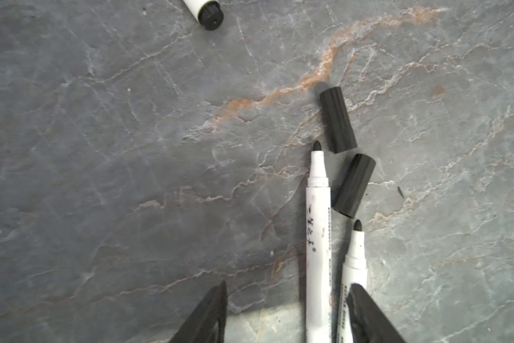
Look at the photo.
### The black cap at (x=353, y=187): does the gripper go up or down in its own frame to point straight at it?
Up

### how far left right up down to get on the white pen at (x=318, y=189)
0.021 m right, then 0.026 m up

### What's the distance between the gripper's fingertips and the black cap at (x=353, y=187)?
Roughly 0.068 m

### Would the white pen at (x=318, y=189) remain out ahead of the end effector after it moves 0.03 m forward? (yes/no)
Yes

